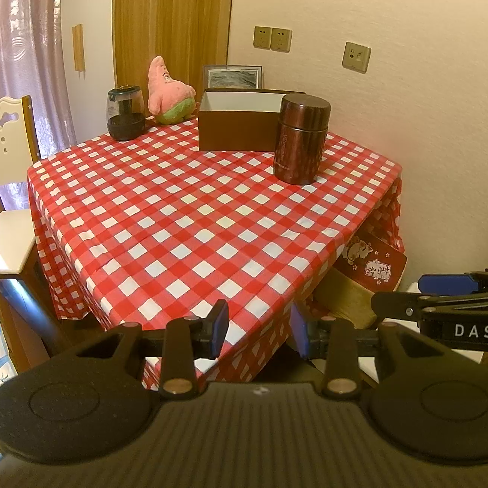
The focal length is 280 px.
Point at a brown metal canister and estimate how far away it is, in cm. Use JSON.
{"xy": [304, 117], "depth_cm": 54.7}
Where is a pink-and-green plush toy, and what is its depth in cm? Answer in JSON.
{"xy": [170, 104], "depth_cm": 79.4}
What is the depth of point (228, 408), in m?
0.05
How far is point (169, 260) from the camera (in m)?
0.45
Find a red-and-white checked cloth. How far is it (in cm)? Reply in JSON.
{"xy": [150, 228], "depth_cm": 49.8}
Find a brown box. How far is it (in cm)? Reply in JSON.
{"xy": [235, 119], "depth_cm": 67.7}
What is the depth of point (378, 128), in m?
0.80
